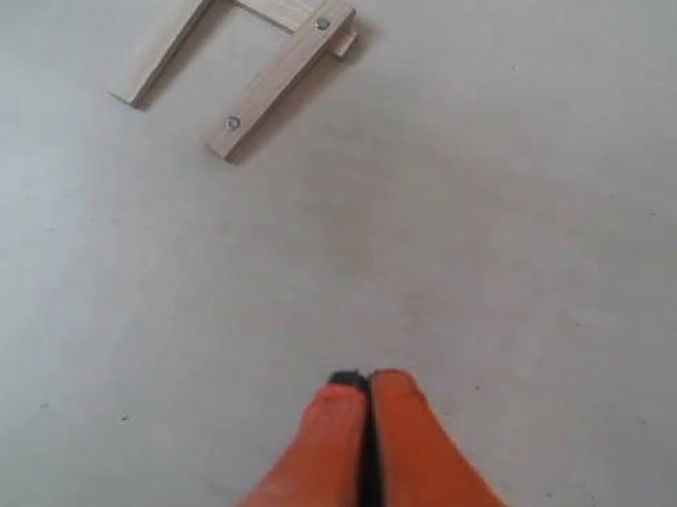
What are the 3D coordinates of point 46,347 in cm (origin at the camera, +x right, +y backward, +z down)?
(-14.5, -35.2, 4.6)

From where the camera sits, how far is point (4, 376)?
34.9 centimetres

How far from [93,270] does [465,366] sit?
0.642 feet

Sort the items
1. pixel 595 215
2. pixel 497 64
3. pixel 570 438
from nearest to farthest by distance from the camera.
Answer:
pixel 570 438 < pixel 595 215 < pixel 497 64

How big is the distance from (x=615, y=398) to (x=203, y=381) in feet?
0.651

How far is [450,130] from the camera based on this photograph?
1.210ft

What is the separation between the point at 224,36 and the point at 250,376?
0.640 feet

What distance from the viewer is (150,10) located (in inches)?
16.00

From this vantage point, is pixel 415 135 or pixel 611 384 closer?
pixel 611 384

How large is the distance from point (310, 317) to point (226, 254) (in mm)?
56

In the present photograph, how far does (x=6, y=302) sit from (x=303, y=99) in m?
0.187

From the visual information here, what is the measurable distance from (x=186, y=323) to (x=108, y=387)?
0.154 feet

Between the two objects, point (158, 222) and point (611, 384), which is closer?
point (611, 384)

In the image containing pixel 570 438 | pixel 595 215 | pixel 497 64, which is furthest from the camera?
pixel 497 64

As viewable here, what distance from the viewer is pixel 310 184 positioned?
366 mm

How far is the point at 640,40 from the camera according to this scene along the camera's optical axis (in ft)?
1.232

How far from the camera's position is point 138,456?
0.332 meters

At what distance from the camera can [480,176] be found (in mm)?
360

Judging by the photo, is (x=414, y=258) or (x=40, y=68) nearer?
(x=414, y=258)

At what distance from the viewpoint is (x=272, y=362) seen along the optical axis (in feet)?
1.116

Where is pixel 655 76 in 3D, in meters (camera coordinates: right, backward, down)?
(0.174, -0.368, -0.097)

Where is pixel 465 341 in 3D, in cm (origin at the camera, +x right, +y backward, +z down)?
(6.3, -33.5, 4.3)

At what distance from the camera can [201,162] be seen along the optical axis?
1.231 ft
